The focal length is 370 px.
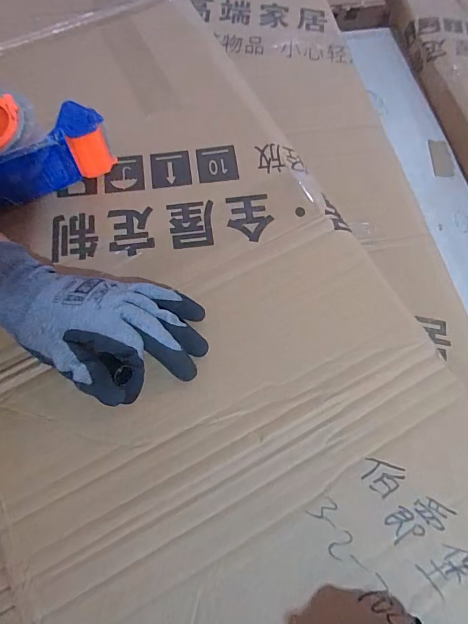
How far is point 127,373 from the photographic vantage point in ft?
0.92

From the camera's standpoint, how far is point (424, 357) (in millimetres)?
341

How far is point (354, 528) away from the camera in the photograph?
0.30 meters

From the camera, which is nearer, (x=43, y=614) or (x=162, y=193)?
(x=43, y=614)

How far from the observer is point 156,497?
0.29 m

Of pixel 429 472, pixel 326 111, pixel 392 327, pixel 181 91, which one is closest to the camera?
pixel 429 472

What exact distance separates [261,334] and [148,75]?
1.077 ft

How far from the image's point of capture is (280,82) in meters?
0.50

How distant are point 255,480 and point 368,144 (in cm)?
41.7

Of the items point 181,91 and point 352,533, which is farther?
point 181,91

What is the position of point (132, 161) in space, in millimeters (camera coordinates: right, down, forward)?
(-108, -160, 374)

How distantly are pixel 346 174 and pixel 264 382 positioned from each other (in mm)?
295

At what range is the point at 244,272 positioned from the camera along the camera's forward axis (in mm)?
343

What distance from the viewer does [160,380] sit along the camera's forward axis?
0.32m

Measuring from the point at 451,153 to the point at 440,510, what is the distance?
2.310 feet

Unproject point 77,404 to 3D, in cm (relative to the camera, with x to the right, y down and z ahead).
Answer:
(-13.1, 7.6, 30.5)

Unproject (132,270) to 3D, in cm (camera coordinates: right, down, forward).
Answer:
(-9.6, -4.0, 33.9)

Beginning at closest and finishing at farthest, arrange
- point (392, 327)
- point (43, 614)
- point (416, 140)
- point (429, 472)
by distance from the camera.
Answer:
point (43, 614) < point (429, 472) < point (392, 327) < point (416, 140)

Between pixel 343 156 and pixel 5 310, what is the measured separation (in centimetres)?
42.2

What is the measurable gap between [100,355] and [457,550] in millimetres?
303

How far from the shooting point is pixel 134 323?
284mm

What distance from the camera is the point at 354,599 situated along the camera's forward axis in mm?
287

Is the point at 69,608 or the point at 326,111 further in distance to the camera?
the point at 326,111
